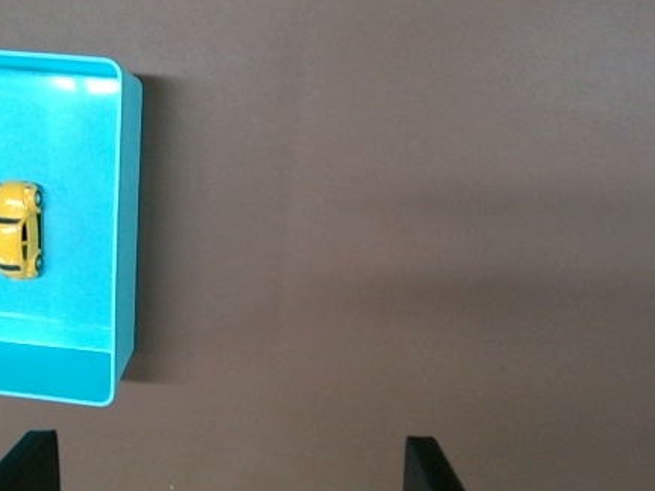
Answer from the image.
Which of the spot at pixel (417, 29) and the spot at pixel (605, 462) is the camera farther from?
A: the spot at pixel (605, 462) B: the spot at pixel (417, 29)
A

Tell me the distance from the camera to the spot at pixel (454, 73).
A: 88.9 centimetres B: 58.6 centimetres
B

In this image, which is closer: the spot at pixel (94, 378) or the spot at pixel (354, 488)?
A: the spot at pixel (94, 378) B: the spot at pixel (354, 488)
A

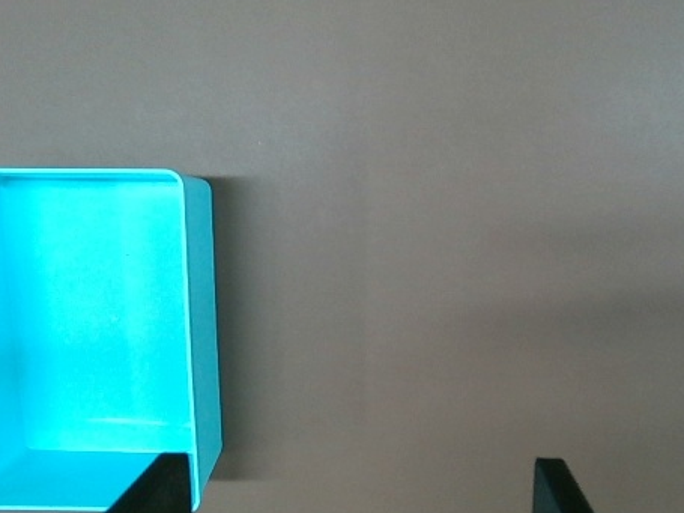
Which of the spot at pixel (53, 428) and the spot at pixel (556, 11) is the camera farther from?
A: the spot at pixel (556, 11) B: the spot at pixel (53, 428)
B

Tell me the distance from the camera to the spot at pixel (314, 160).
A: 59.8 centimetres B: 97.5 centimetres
A

